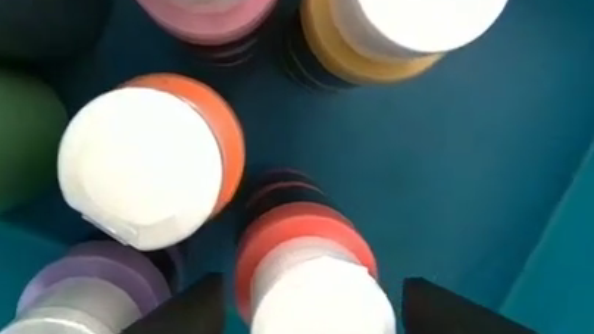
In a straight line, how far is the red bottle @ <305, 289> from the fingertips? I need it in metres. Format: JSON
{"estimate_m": 0.026}

